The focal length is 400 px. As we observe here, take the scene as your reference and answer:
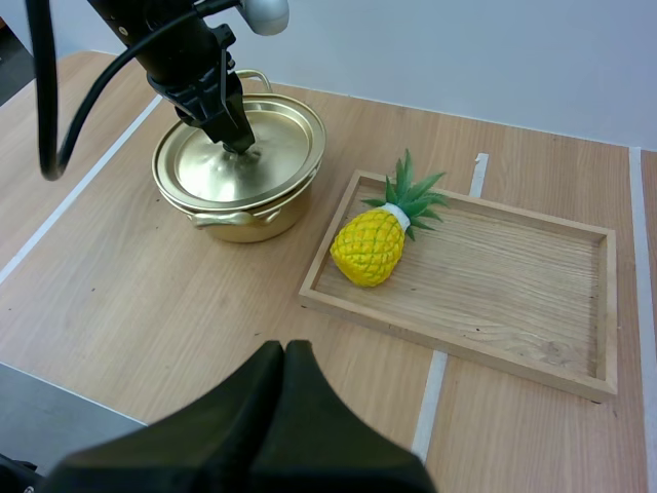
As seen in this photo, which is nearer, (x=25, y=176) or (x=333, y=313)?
(x=333, y=313)

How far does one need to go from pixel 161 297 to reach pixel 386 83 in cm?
36.7

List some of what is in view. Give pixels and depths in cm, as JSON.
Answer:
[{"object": "pot", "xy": [238, 205], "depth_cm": 34.1}, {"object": "tray", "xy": [512, 278], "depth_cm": 36.9}]

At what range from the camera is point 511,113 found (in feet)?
1.571

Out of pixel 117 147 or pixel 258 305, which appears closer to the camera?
pixel 258 305

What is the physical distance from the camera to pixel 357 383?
0.334m

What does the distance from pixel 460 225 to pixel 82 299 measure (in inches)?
15.16

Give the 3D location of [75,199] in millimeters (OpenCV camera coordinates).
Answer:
(-302, -59, 467)

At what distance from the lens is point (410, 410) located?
12.62 inches

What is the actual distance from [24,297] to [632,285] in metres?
0.590

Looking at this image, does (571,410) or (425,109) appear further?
(425,109)

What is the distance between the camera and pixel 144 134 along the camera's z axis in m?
0.524

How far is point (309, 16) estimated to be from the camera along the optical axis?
1.525 ft

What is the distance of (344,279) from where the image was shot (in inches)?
14.92

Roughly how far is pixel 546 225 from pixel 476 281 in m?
0.095

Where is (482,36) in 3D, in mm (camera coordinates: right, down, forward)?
(159, -224, 417)

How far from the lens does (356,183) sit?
423 millimetres

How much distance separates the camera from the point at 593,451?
297 millimetres
